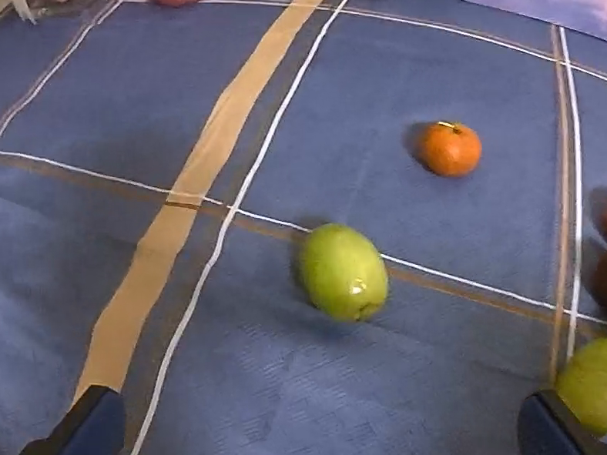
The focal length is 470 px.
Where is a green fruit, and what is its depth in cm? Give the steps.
Pixel: (342, 273)
Edges: (317, 228), (367, 319)
Apparent size = √((367 - 317)² + (319 - 228)²) = 104 px
Physical size ≈ 4.9 cm
Depth = focal length · physical size / apparent size = 470 · 4.9 / 104 = 22.1 cm
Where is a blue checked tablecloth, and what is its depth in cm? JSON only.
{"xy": [233, 401], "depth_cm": 21.4}
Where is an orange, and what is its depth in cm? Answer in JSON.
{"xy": [448, 148], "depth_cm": 26.0}
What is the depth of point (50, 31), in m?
0.399
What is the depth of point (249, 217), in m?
0.266
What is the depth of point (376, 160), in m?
0.283
